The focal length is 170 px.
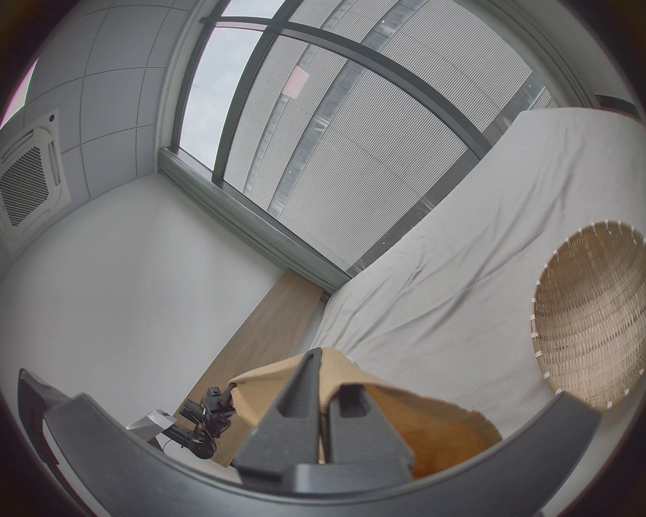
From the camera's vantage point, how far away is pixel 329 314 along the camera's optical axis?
1.28 meters

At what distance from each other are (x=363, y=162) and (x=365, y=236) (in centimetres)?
53.2

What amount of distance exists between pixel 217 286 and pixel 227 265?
222 mm

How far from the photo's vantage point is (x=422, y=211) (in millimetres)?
1033

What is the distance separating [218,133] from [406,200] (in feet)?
5.67

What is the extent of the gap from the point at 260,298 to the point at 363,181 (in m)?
1.16

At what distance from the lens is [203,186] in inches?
53.83

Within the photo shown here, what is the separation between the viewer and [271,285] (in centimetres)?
145.2

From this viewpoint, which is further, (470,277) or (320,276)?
(320,276)

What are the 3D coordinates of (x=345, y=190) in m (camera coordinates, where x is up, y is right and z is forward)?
(0.487, 0.164, 1.190)

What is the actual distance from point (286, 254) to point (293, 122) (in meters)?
1.04

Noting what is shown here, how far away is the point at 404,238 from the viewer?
1013mm

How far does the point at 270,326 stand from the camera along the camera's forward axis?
45.89 inches

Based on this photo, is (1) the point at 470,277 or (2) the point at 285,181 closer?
(1) the point at 470,277

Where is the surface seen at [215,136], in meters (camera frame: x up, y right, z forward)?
(1.166, -1.018, 1.284)

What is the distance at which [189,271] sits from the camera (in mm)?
1146

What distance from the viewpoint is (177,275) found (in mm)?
1081

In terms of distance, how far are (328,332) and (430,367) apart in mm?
785

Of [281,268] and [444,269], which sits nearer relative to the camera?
[444,269]

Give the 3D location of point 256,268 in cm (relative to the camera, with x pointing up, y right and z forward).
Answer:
(-8.5, -58.1, 148.3)

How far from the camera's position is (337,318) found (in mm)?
1092

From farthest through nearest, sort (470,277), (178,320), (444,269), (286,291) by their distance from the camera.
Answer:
(286,291)
(178,320)
(444,269)
(470,277)

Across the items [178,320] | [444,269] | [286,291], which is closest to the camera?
[444,269]
